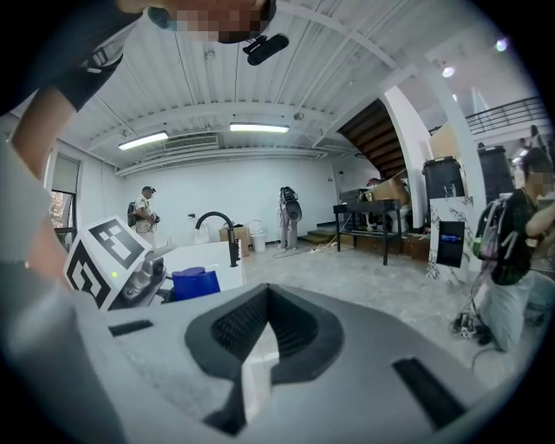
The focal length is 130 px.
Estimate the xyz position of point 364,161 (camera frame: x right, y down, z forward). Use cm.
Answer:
(372.5, -241.1, 428.4)

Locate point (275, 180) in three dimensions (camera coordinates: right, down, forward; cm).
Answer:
(12.7, -115.5, 353.5)

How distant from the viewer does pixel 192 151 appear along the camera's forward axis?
100.54 inches

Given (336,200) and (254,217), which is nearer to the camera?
(254,217)

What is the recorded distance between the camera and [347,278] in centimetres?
134.7

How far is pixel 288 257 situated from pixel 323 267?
74.1cm

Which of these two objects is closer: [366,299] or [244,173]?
[366,299]

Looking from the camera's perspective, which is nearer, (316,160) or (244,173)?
(244,173)

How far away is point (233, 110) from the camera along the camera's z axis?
1.766 m

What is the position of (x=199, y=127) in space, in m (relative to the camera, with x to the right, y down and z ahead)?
(-1.478, -1.979, 2.198)

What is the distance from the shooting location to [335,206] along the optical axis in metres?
2.196

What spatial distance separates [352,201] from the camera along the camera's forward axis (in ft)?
8.024

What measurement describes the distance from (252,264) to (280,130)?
263.1 centimetres

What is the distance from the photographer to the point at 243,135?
2.819 m

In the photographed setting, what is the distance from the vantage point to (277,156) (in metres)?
3.405

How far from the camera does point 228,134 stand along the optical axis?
267.3cm

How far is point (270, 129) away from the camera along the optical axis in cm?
222.3

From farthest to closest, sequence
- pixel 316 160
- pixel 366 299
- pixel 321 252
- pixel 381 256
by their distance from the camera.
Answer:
pixel 316 160
pixel 321 252
pixel 381 256
pixel 366 299

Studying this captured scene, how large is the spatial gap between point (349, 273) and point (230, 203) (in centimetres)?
296.3

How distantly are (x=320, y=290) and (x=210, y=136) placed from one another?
3.295 metres

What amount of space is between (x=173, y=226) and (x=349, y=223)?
4141 mm

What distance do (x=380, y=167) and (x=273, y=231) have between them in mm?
3531

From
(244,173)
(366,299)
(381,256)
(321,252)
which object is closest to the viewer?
(366,299)
